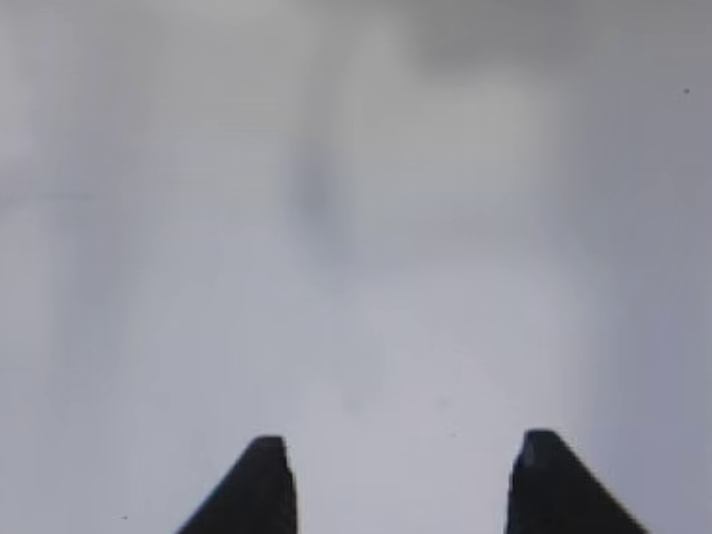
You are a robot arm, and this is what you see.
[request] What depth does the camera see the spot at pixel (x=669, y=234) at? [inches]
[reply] 12.1
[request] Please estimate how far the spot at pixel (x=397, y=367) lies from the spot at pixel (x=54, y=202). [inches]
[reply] 5.4
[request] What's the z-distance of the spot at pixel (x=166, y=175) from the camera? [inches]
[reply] 13.1
